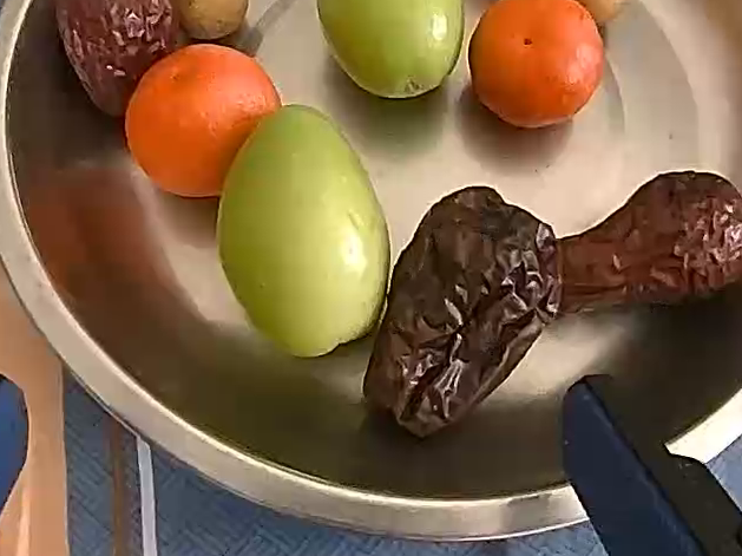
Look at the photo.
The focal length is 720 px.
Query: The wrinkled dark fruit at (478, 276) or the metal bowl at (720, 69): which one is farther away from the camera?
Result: the metal bowl
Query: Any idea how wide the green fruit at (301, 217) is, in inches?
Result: 1.4 in
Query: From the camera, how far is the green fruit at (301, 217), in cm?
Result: 14.5 cm
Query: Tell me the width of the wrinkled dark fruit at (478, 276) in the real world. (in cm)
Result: 3.3 cm
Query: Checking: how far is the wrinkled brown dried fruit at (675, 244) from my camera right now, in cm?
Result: 14.4 cm
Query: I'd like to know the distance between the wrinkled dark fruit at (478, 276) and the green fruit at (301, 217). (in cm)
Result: 3.8 cm
